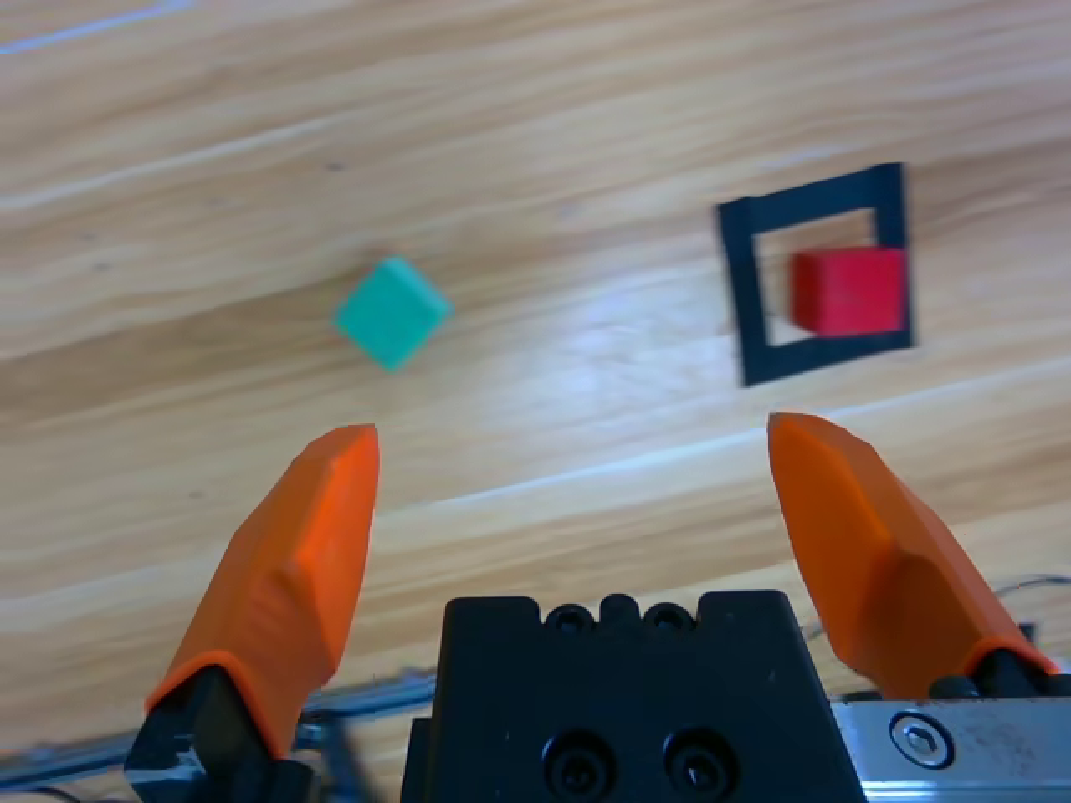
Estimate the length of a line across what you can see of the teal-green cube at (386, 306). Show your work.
Actual size ≈ 4.1 cm
Opposite edges: (360, 283), (426, 341)
Size in the image = √((426 − 360)² + (341 − 283)²) = 88 px
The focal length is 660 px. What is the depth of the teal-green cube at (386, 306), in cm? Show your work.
Distance from the camera = focal length × actual size / size in the image = 660 × 4.1 / 88 = 30.7 cm
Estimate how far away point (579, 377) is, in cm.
37.2
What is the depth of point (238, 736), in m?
0.08
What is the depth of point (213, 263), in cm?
35.0
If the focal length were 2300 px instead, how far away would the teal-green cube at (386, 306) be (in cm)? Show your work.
Distance from the camera = focal length × actual size / size in the image = 2300 × 4.1 / 88 = 107.2 cm
